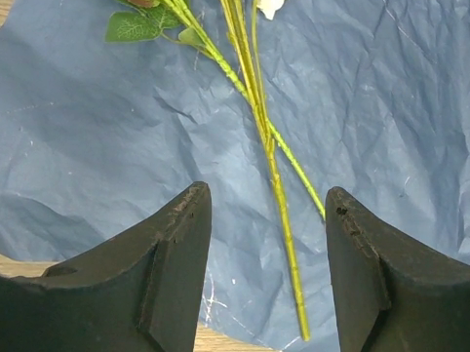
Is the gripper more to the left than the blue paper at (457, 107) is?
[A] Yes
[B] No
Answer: A
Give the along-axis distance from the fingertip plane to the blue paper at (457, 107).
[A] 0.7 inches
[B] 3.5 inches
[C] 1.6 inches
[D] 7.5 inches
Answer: D
